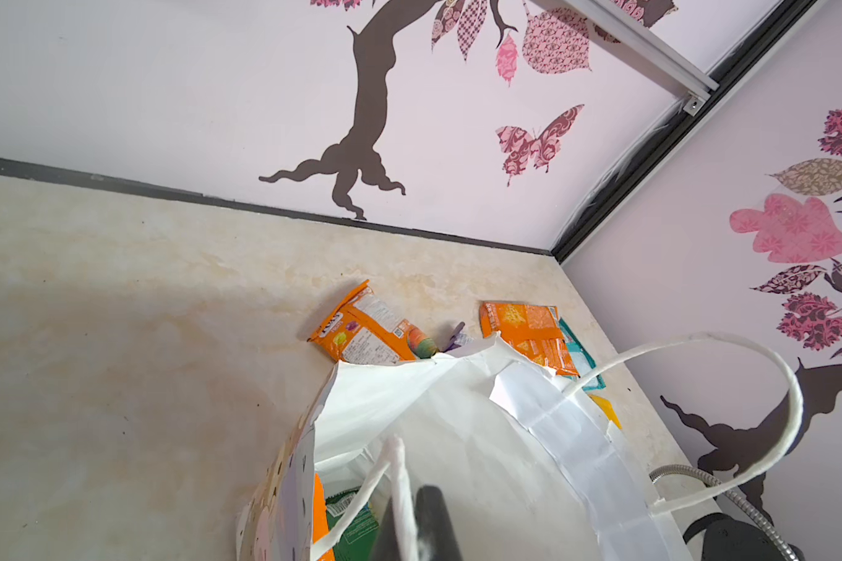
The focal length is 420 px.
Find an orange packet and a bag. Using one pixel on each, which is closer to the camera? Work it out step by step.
Orange packet: at (525, 323), depth ≈ 69.5 cm
Bag: at (537, 475), depth ≈ 27.9 cm
Depths: 27.9 < 69.5
Closer: bag
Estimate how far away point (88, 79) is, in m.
0.46
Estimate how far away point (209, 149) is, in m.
0.56
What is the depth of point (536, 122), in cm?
74.8
